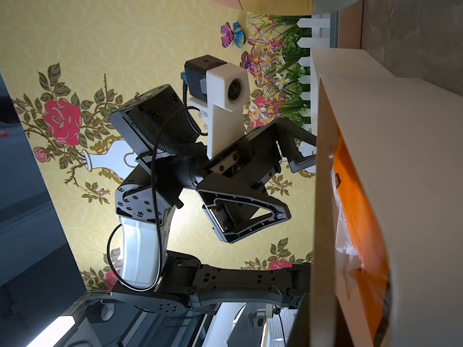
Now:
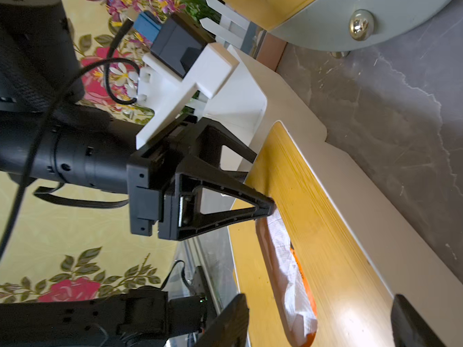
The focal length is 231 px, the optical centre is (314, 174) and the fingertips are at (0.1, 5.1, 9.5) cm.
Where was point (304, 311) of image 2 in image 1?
[346, 247]
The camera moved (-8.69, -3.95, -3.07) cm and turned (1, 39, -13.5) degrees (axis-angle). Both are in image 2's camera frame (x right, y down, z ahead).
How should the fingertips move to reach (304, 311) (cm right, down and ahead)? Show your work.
Match in image 1: (346, 247)
Lens distortion: small
With the camera's turn undone = (346, 247) rotated by (-1, -39, 13.5) degrees = (151, 251)
Parallax in x = 151 - 304 = -153 px
Pixels from centre = 151 - 314 = -163 px
Depth = (focal length * move right - pixels from centre * move ahead) / parallax = (231 * (-8.69) - (-163) * (-3.07)) / (-153) = (-2007.39 - 500.41) / (-153) = -2507.8 / (-153) = 16.4 cm
Right of the camera ~ -0.7 cm
Down from the camera ~ 9.1 cm
From the fingertips = (right, down, depth) - fingertips = (-0.7, 9.1, 16.4) - (0.1, 5.1, 9.5) = (-0.8, 4.0, 6.9) cm
Between the fingers? no
